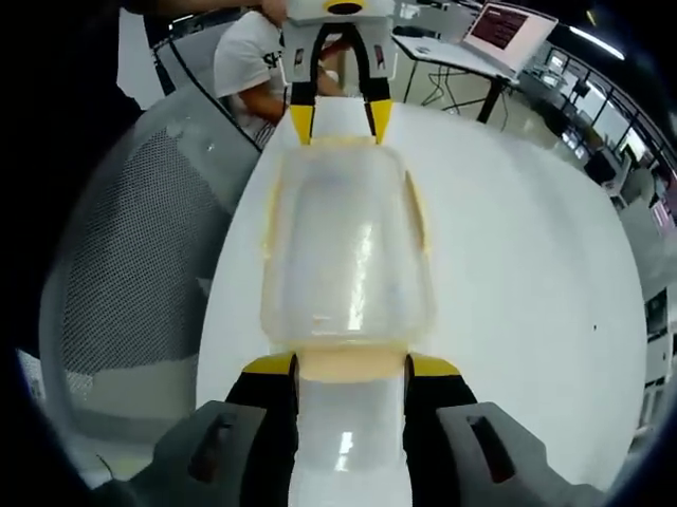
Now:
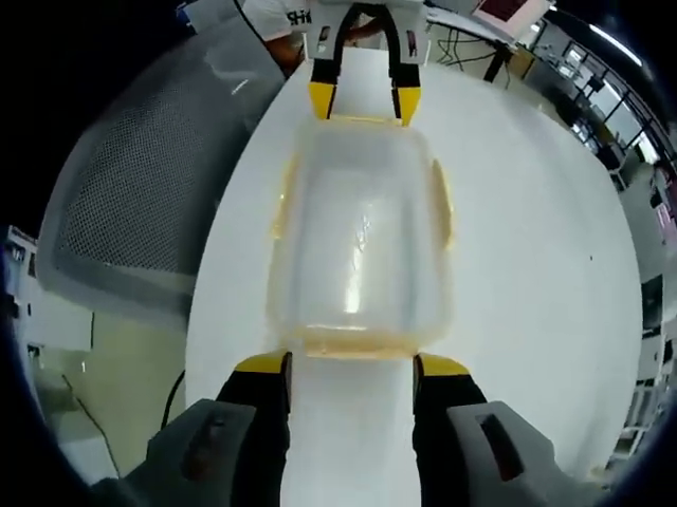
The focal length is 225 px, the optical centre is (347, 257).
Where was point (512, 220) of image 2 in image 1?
[514, 331]
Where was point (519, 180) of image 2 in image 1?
[526, 270]
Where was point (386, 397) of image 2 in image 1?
out of view
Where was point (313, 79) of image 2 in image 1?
moved
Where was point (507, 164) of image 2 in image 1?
[513, 253]
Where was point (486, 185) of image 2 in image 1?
[489, 296]
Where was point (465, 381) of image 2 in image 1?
on the gripper
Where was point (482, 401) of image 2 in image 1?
on the gripper
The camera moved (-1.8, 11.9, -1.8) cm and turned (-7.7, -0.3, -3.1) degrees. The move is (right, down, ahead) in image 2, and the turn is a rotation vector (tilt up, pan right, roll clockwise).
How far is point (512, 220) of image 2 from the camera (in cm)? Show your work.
Same point in image 1: (514, 331)
Lens distortion: too large to triangulate
Depth ≈ 22.9 cm
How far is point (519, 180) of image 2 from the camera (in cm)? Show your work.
Same point in image 1: (526, 270)
Lens distortion: too large to triangulate
Depth ≈ 25.5 cm
